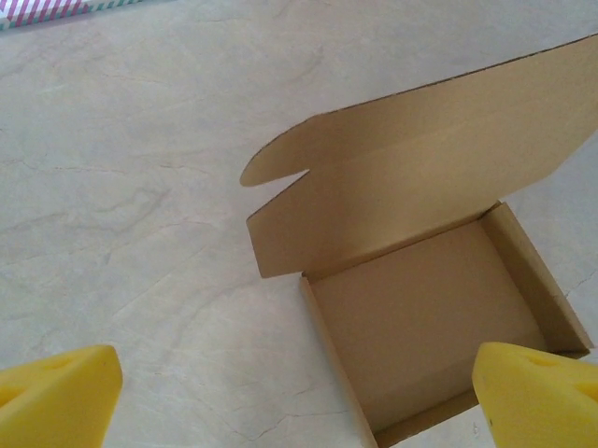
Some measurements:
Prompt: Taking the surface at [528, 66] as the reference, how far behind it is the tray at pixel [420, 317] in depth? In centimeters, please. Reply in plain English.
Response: The tray at pixel [420, 317] is farther by 17.1 cm.

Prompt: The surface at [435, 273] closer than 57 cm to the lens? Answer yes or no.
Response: yes

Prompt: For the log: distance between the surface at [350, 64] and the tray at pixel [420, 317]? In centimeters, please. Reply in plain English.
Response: Best guess: 28.8 cm.

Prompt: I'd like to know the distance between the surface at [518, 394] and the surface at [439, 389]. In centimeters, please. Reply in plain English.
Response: Looks like 27.7 cm.

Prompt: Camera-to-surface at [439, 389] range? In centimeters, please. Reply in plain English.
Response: About 31.9 cm.

